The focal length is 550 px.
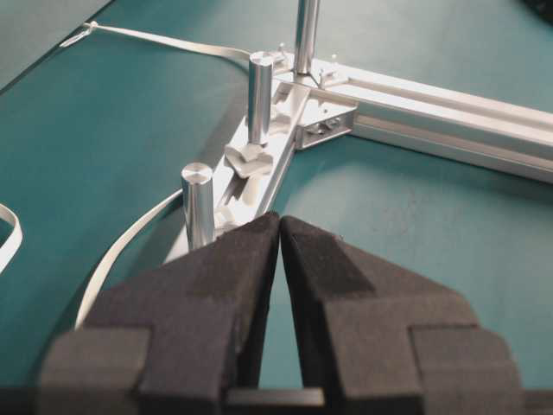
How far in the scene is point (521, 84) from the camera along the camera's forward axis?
40.2 cm

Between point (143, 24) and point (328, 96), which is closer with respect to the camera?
point (328, 96)

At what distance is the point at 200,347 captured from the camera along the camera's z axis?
88mm

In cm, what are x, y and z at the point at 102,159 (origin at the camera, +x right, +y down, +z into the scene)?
(-9.5, -2.6, 31.6)

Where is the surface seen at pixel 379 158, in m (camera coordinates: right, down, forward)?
(0.069, -0.028, 0.335)

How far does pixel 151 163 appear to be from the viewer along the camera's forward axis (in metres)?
0.32

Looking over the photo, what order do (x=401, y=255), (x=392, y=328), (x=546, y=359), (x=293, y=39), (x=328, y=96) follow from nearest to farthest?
(x=392, y=328) → (x=546, y=359) → (x=401, y=255) → (x=328, y=96) → (x=293, y=39)

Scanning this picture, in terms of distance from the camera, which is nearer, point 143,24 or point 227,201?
point 227,201

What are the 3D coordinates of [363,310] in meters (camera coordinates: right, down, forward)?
(0.016, 0.018, 0.091)

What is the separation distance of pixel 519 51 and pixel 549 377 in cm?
28.3

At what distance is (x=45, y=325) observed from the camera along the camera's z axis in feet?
0.80

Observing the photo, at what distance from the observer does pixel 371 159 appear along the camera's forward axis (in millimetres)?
333

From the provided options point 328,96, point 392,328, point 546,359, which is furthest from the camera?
point 328,96

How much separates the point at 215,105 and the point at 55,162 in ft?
0.35

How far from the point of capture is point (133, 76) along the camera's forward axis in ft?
1.22

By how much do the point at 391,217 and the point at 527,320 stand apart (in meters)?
0.08

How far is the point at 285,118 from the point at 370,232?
3.00 inches

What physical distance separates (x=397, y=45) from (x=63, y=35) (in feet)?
0.82

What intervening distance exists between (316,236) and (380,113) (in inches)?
8.34

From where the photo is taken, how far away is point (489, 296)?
272 mm

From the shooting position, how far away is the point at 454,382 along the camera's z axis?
0.07 meters

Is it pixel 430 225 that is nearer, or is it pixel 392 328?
pixel 392 328

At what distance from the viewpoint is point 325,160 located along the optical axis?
32.9 centimetres
